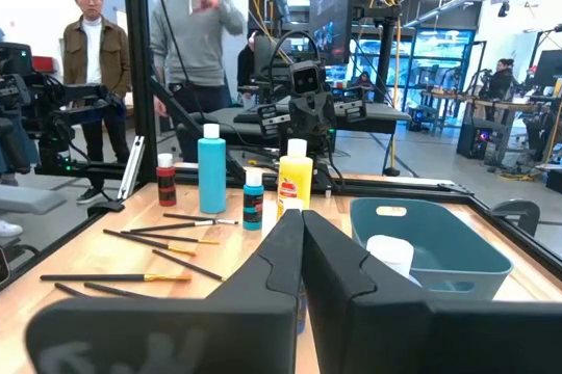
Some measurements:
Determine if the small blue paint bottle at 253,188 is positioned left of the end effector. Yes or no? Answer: Yes
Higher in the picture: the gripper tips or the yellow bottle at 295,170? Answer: The yellow bottle at 295,170
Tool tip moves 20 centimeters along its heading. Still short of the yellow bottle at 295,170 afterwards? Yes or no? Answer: Yes
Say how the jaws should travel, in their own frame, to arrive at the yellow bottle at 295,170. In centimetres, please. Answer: Right by 2.0 centimeters, down by 9.0 centimeters, forward by 36.3 centimeters
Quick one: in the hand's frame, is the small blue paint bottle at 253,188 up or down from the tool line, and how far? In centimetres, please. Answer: Down by 13.9 centimeters
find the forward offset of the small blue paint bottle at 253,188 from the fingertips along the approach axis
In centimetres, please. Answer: Approx. 42.3 centimeters
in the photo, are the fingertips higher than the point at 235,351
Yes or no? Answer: Yes
